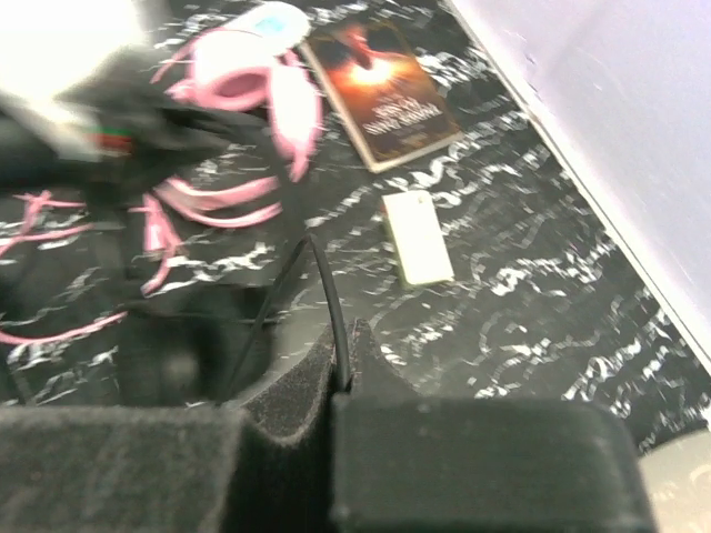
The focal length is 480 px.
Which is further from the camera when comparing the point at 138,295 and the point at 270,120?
the point at 270,120

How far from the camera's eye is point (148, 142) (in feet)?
0.765

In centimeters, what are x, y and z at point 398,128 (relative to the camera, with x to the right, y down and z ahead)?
(5.7, -18.2, 63.4)

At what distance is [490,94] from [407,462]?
0.733 metres

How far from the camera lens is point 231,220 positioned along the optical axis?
55.7cm

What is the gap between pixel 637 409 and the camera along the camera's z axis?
1.904 feet

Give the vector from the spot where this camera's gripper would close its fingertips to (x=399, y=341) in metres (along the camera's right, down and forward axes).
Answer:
(0.054, 0.068, 0.412)

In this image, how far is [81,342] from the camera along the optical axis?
509mm

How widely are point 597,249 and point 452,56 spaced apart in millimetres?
344

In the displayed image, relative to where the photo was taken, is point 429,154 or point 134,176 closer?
point 134,176

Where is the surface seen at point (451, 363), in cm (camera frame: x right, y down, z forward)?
(11.3, 11.4, 56.2)

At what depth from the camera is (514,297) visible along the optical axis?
60.0 centimetres

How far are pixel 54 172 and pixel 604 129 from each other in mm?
630

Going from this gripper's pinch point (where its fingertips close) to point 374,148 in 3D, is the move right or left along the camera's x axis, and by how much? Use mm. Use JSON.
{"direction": "right", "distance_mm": 28}

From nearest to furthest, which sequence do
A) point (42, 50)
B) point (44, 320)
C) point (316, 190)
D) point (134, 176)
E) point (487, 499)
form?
point (487, 499) → point (42, 50) → point (134, 176) → point (44, 320) → point (316, 190)

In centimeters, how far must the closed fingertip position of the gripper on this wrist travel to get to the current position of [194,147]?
18.8

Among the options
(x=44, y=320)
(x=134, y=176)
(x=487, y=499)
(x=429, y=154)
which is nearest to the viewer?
(x=487, y=499)

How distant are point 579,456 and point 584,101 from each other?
0.705 metres

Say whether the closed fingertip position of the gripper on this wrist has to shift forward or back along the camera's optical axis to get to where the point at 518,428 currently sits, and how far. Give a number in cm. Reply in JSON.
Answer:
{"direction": "back", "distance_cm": 11.7}

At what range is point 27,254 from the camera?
52.7 centimetres

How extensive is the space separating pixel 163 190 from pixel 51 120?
0.377 metres

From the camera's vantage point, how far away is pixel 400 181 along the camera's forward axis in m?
0.623

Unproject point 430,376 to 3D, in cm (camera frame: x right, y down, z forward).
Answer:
(8.7, 12.8, 55.4)

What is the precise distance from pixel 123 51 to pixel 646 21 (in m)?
0.565

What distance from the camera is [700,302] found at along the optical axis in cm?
61.1

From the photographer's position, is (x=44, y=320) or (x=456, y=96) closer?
(x=44, y=320)

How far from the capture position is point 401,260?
1.830ft
